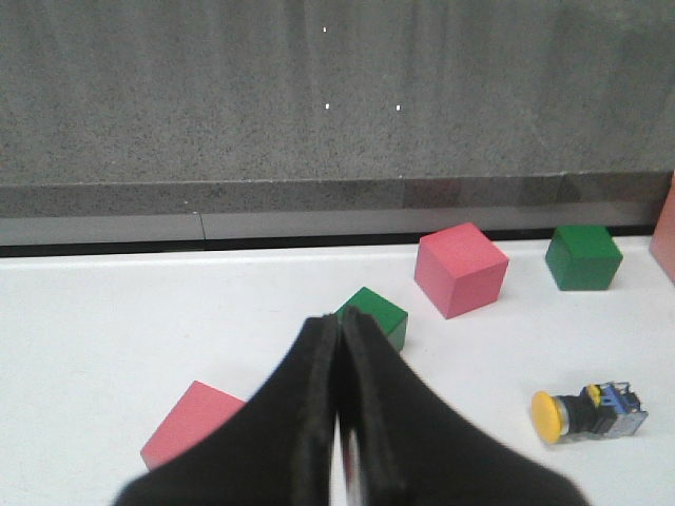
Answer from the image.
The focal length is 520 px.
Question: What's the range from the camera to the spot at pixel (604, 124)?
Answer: 59.7 cm.

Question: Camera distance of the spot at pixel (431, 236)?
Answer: 50.3 cm.

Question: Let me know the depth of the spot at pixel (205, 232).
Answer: 56.3 cm.

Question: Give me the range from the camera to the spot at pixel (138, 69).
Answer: 70.4 cm.

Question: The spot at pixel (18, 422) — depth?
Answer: 42.0 cm.

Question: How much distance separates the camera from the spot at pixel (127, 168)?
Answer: 52.1 cm.

